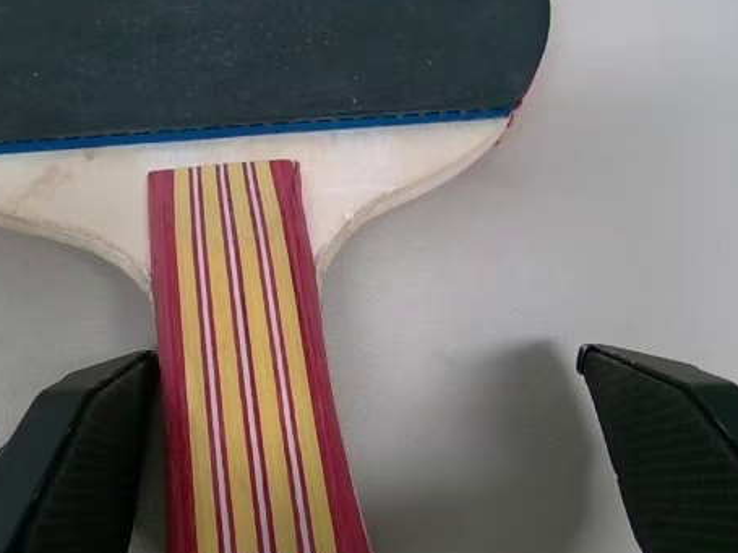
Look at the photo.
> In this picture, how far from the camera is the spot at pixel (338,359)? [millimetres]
112
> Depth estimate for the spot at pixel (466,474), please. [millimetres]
103
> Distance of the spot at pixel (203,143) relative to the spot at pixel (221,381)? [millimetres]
44
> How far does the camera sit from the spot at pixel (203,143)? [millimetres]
109
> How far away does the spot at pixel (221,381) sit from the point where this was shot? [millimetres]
86
